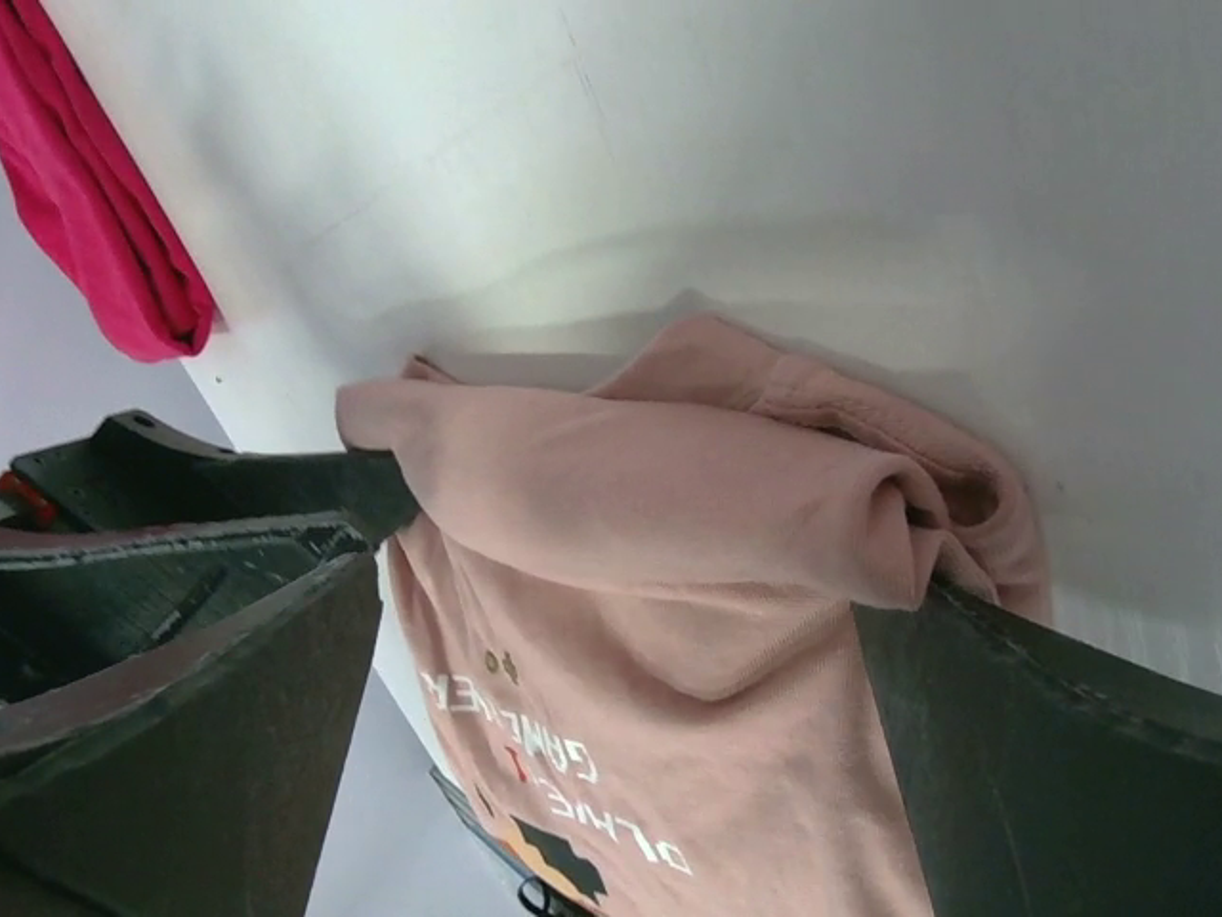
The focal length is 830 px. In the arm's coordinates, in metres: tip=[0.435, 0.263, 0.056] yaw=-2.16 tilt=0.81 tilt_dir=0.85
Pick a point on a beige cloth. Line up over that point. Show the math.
Beige cloth: pixel (644, 549)
Where the gripper would land: (632, 540)
Offset right in the picture ≈ 0.003 m
Offset up in the picture ≈ -0.001 m
Picture right, in the arm's axes = (cos(yaw), sin(yaw)) = (cos(-2.16), sin(-2.16)) = (-0.556, -0.831)
Picture up, in the arm's axes = (-sin(yaw), cos(yaw)) = (0.831, -0.556)
Move = offset right × picture right + offset up × picture up = 0.003 × (-0.556, -0.831) + (-0.001) × (0.831, -0.556) = (-0.002, -0.002) m
Goal = tip + move = (0.435, 0.263) + (-0.002, -0.002) = (0.433, 0.261) m
Distance to move = √((-0.002)² + (-0.002)²) = 0.003 m
Already lined up (within 0.02 m)? 0.003 < 0.02, so yes
